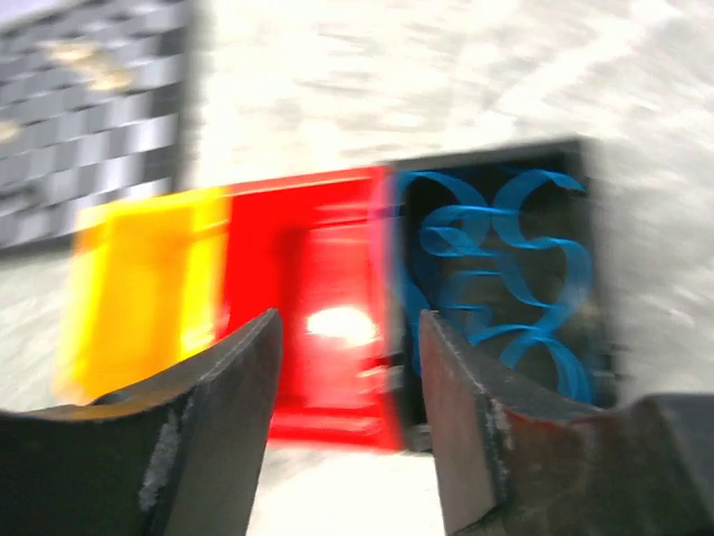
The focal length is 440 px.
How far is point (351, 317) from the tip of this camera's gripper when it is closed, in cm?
18.7

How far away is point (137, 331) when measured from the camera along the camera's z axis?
1.242 ft

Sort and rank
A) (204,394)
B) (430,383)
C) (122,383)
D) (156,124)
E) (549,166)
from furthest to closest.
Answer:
1. (156,124)
2. (122,383)
3. (549,166)
4. (430,383)
5. (204,394)

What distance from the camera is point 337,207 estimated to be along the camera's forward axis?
31.1 cm

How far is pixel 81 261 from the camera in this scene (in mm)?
438

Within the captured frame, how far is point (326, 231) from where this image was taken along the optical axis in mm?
353

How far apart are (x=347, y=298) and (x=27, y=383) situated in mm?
341

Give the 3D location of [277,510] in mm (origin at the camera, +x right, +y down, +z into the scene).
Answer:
(-65, 181, 322)

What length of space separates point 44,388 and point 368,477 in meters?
0.332

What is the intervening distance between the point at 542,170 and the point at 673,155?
0.111m

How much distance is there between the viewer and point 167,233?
0.369m

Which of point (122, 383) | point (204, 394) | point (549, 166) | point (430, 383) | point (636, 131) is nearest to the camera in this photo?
point (204, 394)

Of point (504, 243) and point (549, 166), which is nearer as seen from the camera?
point (549, 166)

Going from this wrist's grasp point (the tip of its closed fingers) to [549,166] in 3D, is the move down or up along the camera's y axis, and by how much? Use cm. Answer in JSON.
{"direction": "up", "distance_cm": 7.6}

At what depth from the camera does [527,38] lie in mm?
344

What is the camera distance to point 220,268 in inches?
11.93

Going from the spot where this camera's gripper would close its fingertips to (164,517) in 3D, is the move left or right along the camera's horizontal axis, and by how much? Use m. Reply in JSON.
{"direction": "left", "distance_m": 0.026}

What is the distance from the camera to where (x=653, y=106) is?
0.304 meters

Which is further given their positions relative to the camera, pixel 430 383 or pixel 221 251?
pixel 221 251

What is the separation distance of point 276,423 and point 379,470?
8.1cm

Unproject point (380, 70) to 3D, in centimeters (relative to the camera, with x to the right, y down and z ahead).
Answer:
(1.3, -16.9, 37.9)

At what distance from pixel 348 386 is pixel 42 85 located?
0.484 metres

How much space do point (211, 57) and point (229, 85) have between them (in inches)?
1.79

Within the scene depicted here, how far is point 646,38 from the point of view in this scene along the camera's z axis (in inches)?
12.41

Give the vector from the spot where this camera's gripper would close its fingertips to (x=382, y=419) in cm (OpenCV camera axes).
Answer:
(1.5, 7.3, 11.3)

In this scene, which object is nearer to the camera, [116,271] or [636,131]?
[636,131]

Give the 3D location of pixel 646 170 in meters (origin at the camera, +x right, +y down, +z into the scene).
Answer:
(0.192, -0.065, 0.296)
